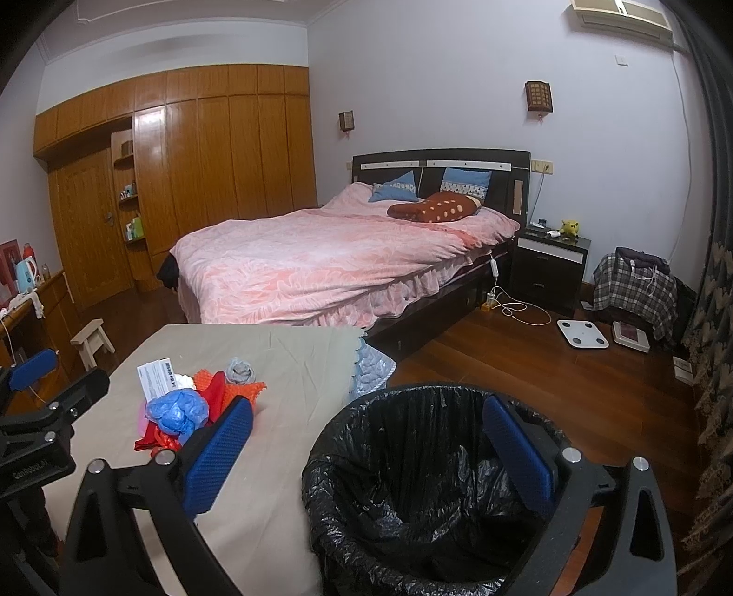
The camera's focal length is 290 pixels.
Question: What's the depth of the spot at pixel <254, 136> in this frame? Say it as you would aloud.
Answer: One hundred fifteen inches.

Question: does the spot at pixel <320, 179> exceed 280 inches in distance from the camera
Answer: No.

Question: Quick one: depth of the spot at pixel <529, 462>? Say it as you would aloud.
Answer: Three inches.

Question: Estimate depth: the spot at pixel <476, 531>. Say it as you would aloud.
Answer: Eleven inches.

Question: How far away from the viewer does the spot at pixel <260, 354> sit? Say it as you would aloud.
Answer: Twenty-one inches.

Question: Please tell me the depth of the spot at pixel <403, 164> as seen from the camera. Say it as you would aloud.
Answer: One hundred inches.

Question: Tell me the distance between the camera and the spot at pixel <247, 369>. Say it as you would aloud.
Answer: Eighteen inches.

